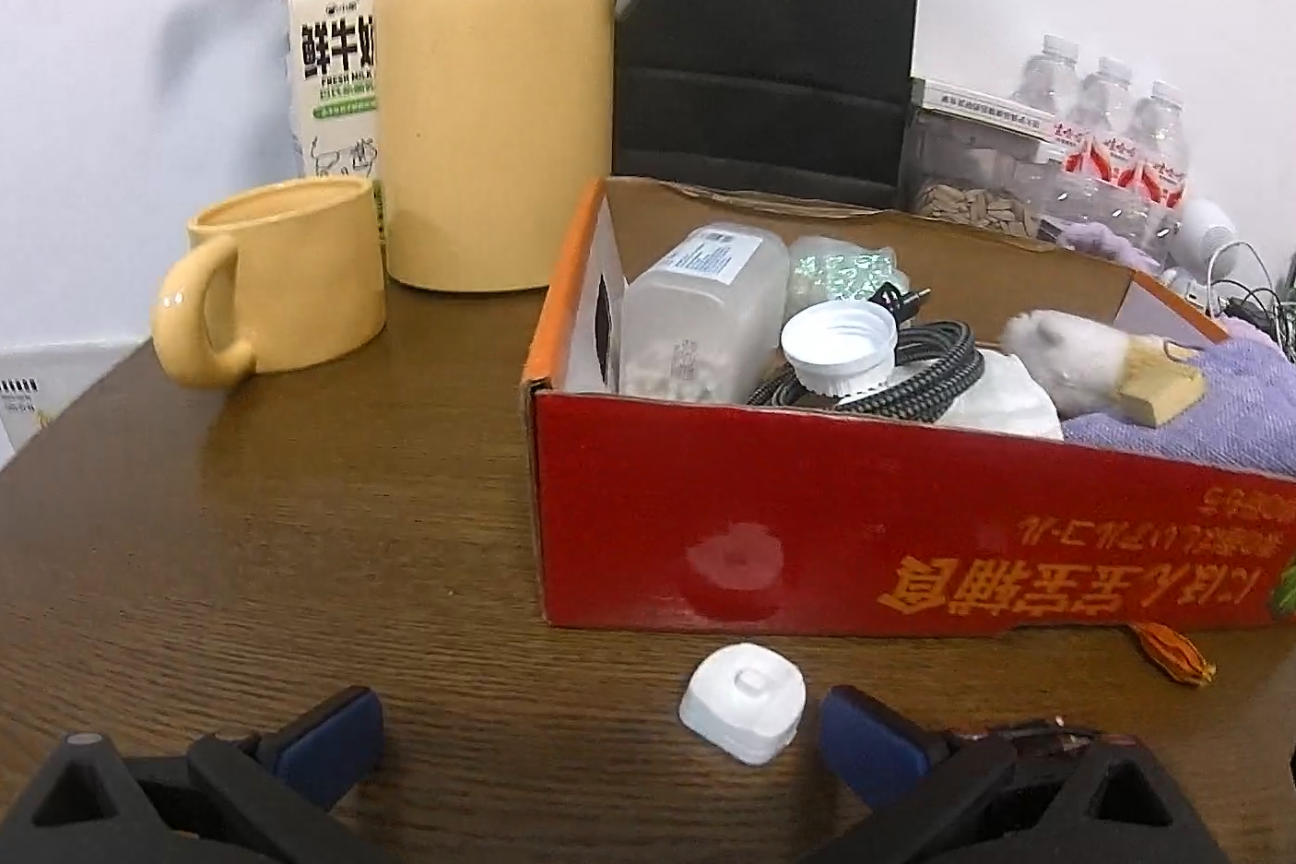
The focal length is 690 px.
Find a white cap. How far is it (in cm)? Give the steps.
Pixel: (747, 695)
Opposite edges: (697, 668), (796, 730)
Size in pixels = sqrt((796 - 697)**2 + (730 - 668)**2) = 117 px
True size ~ 2.7 cm
Depth = focal length * true size / size in pixels = 690 * 2.7 / 117 = 15.9 cm
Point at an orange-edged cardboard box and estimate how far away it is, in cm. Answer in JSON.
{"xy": [676, 516], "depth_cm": 15.1}
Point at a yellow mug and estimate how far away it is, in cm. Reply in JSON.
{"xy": [281, 283], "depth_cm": 27.1}
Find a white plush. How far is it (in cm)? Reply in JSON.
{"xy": [1069, 354], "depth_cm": 25.9}
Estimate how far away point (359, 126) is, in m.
0.397
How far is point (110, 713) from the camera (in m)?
0.150
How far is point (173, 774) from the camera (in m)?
0.082
